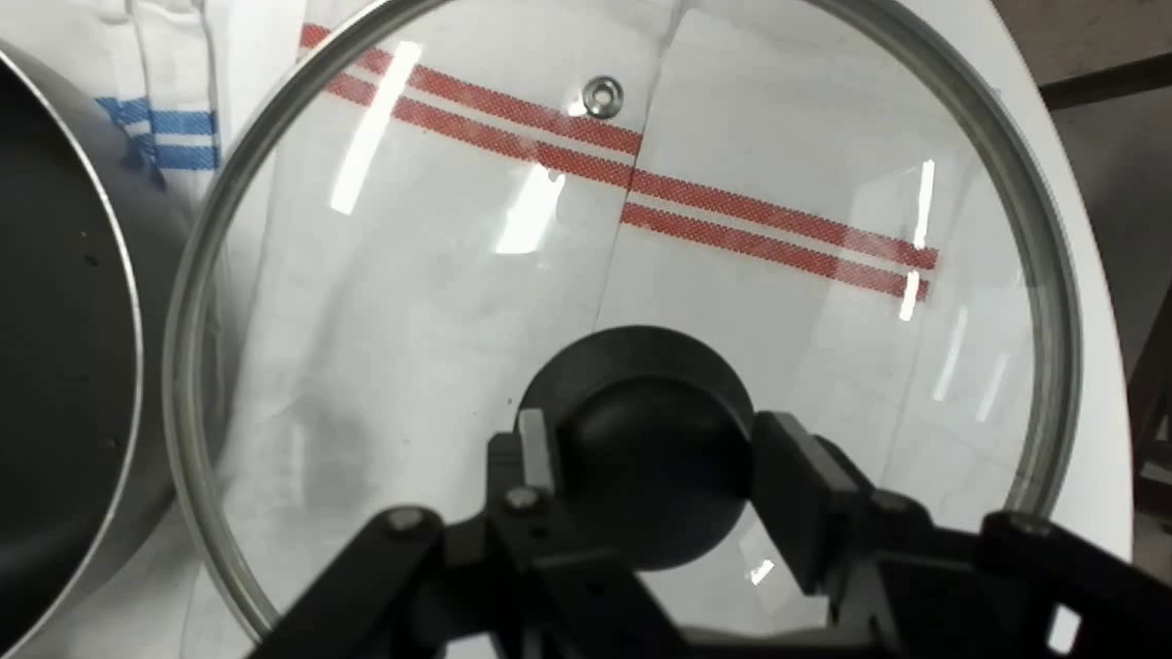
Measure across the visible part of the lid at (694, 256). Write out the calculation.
Physical size: about 23.3 cm
Edge pixels: (168, 335), (1049, 204)
Apparent size = sqrt((1049 - 168)^2 + (335 - 204)^2) = 891 px
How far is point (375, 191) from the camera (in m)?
0.322
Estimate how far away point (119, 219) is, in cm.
22.7
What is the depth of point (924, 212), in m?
0.332
